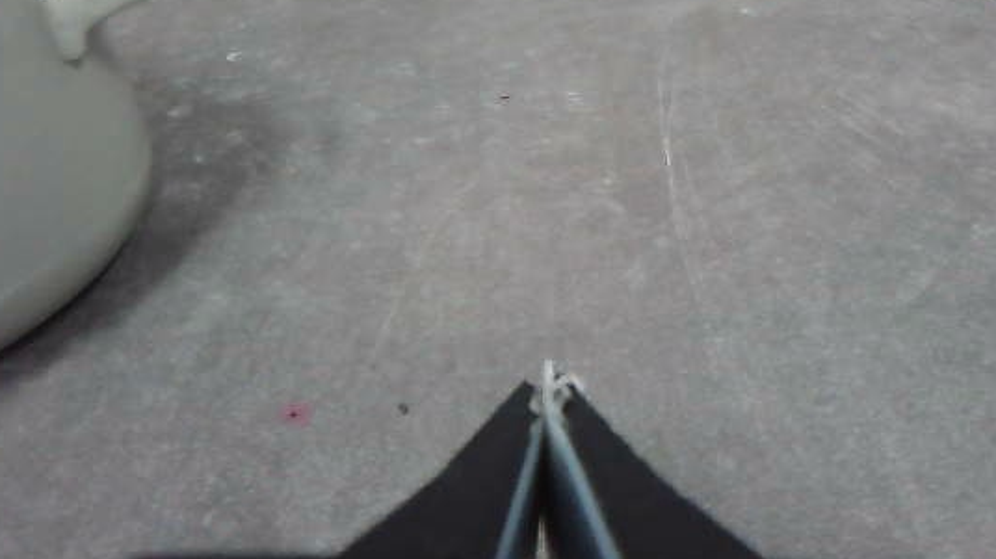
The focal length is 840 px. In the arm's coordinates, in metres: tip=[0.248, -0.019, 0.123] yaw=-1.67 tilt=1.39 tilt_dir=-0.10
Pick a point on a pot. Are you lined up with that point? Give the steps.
Pot: at (49, 151)
Where the gripper would land if lowered vertically: below the image
Error right in the image ≈ -0.170 m
Error up in the image ≈ 0.158 m
Image right, in the arm's axes = (cos(yaw), sin(yaw)) = (cos(-1.67), sin(-1.67)) = (-0.099, -0.995)
Image up, in the arm's axes = (-sin(yaw), cos(yaw)) = (0.995, -0.099)
Move = error right * image right + error up * image up = -0.170 * (-0.099, -0.995) + 0.158 * (0.995, -0.099) = (0.174, 0.154) m
New position = tip + move = (0.248, -0.019) + (0.174, 0.154) = (0.422, 0.135) m
Length of the move = sqrt(0.174^2 + 0.154^2) = 0.232 m
Lined up (within 0.02 m)? 0.232 >= 0.02, so no
